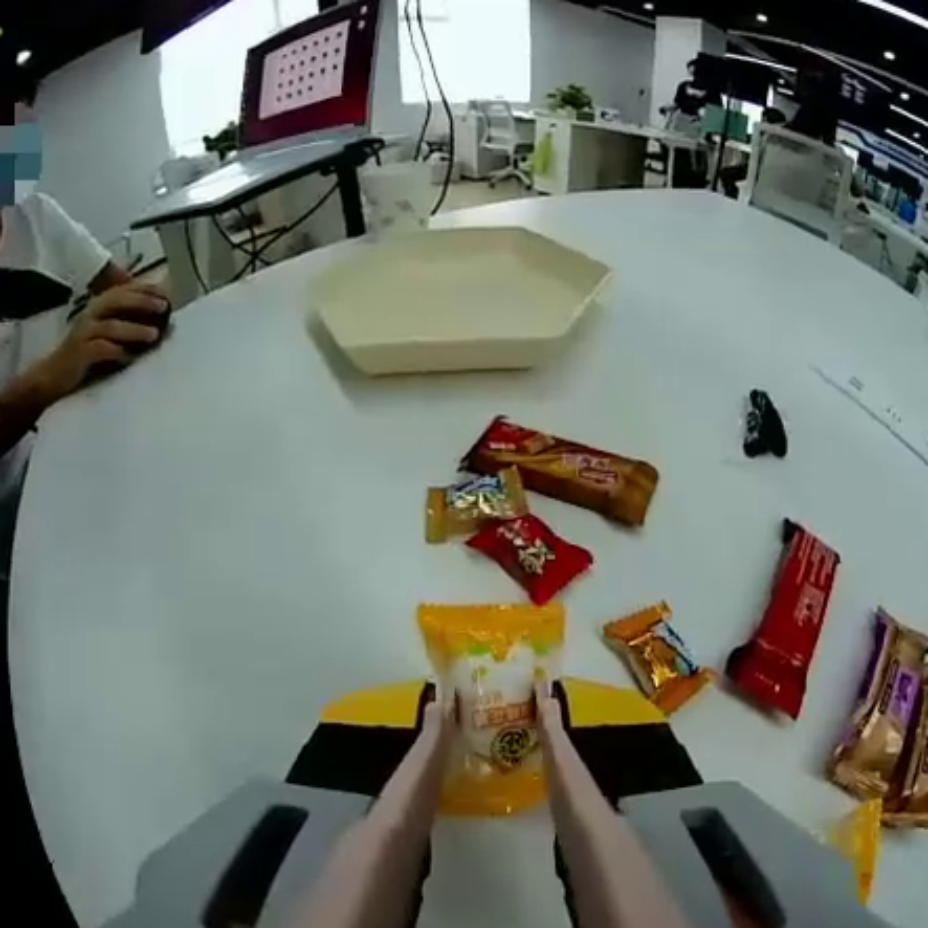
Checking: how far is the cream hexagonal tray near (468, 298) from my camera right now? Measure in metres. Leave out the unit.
0.308
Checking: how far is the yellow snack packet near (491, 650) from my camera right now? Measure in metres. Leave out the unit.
0.135
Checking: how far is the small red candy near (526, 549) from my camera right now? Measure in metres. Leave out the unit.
0.162
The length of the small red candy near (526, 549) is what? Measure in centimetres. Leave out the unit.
3.5
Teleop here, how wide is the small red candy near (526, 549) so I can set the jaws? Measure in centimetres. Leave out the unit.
2.3
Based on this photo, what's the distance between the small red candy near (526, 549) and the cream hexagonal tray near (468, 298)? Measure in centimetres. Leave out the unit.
21.8
